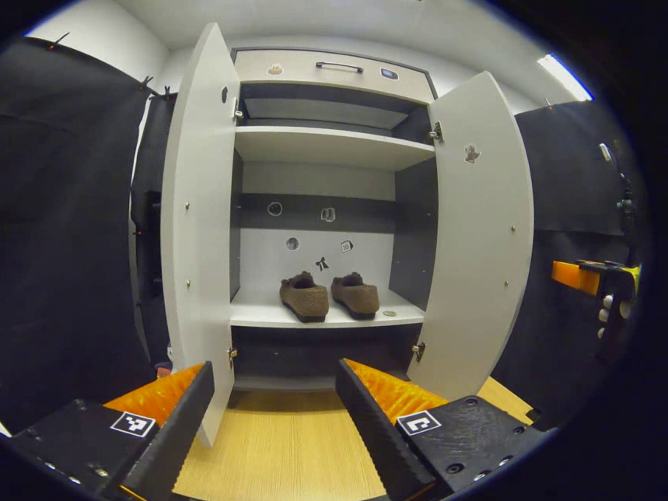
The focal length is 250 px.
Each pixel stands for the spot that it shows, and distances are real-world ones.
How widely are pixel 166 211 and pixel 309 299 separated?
38.0 cm

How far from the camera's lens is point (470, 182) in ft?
1.389

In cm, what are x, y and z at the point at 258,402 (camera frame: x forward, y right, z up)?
(54.7, -18.5, -48.2)

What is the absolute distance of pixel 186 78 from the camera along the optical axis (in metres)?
0.190

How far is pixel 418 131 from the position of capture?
0.601 m

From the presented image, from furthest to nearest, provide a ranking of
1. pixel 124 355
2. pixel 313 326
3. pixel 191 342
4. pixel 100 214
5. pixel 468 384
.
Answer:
1. pixel 124 355
2. pixel 100 214
3. pixel 313 326
4. pixel 468 384
5. pixel 191 342

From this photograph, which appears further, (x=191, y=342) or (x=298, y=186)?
(x=298, y=186)

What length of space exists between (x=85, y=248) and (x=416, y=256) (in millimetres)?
1142

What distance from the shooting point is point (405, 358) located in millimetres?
620

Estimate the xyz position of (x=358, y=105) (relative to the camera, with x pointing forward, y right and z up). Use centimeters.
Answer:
(59.3, 9.4, 46.1)

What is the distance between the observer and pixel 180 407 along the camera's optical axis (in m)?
0.072

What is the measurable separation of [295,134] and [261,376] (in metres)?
0.664

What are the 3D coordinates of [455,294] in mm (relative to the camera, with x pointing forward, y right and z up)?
(474, 260, -100)

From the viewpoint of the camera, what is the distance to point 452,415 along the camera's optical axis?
0.070 meters

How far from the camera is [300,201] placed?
787mm

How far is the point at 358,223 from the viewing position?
32.89 inches

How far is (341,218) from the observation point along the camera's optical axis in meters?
0.822

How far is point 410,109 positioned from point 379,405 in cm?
74.1

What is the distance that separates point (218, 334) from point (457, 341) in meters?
0.468

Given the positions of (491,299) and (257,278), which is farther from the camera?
(257,278)

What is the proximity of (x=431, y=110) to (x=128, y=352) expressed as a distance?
5.130 feet

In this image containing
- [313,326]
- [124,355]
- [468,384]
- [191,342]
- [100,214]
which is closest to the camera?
[191,342]

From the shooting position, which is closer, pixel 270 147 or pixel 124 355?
pixel 270 147
